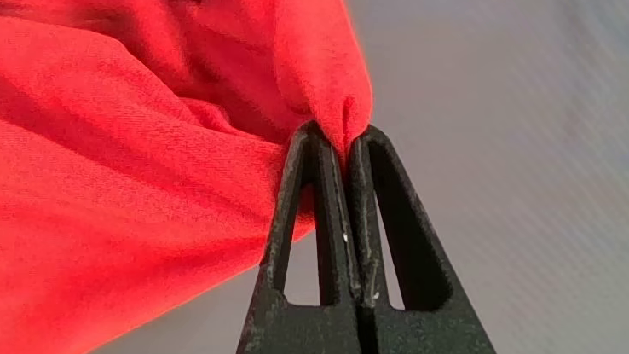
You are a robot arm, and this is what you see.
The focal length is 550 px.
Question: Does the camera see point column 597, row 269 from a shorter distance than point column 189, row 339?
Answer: no

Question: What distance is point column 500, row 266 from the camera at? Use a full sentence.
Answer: Looking through the camera, point column 500, row 266 is about 37.6cm away.

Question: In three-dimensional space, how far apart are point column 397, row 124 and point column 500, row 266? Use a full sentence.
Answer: As the crow flies, point column 397, row 124 to point column 500, row 266 is 12.5cm.

